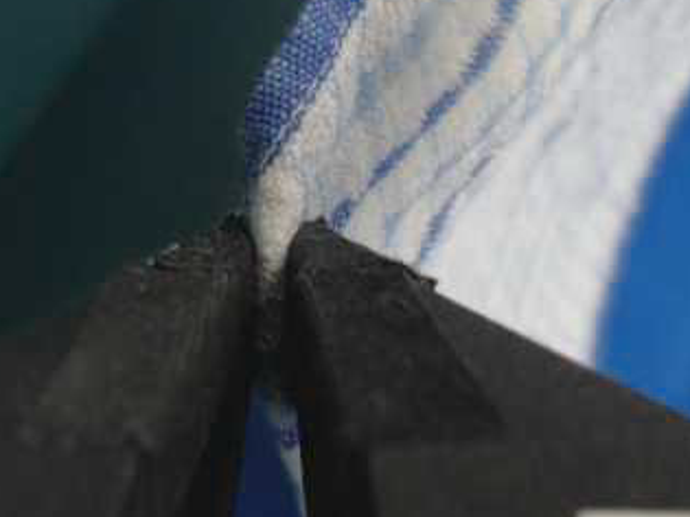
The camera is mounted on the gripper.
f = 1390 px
What depth would a depth sensor at the camera report for the spot at pixel <58, 452>? Answer in a sentence. The range from the camera to the spot at pixel <58, 452> is 9.2 cm.
So how far is the spot at pixel <193, 349> from the spot at pixel <561, 408>? Answer in a sentence. The 3D distance between the spot at pixel <193, 349> and the spot at pixel <561, 408> comes to 3.1 cm.
Checking: how far is the spot at pixel <193, 349> from my camera right now? Answer in a sentence. From the lens, the spot at pixel <193, 349> is about 11.3 cm away.
Which one's further back, the spot at pixel <62, 496> or the spot at pixel <174, 336>? Answer in a sentence. Comparing the spot at pixel <174, 336> and the spot at pixel <62, 496>, the more distant object is the spot at pixel <174, 336>.
How far does the spot at pixel <125, 504> lie from the point of view of this shot? Answer in a sentence. The spot at pixel <125, 504> appears at a camera distance of 8.7 cm.
